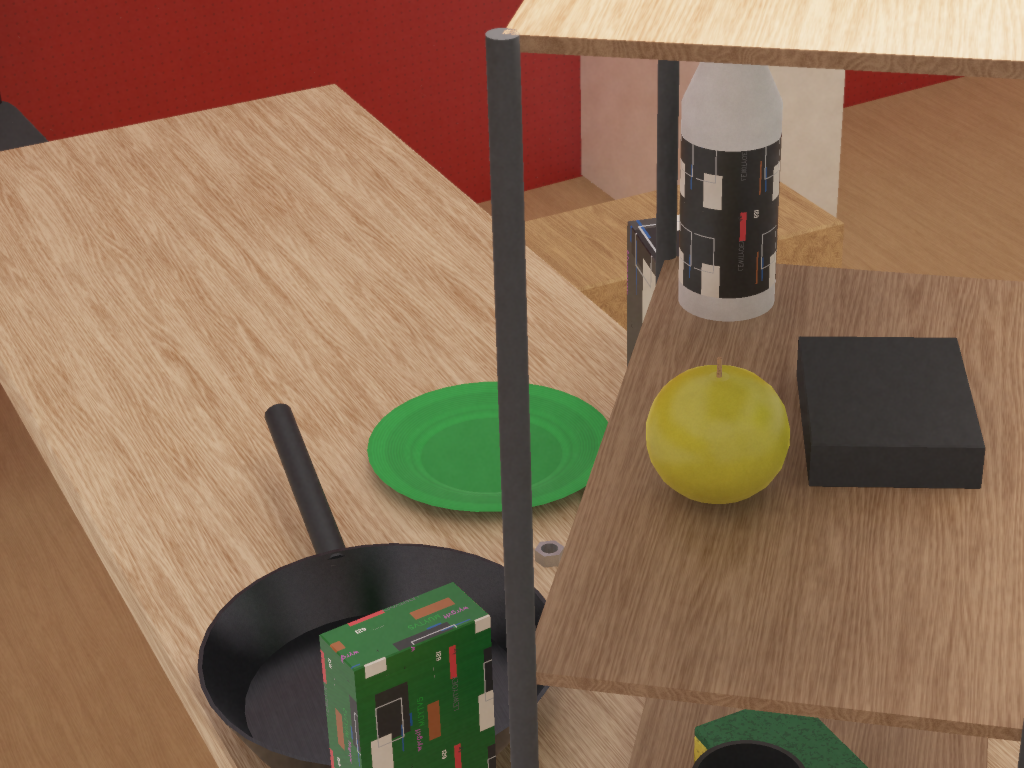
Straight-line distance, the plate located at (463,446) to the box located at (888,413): 64.2 centimetres.
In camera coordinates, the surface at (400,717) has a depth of 112.2 centimetres.
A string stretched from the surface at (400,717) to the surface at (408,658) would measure 3.9 centimetres.
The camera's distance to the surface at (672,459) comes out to 96.9 centimetres.
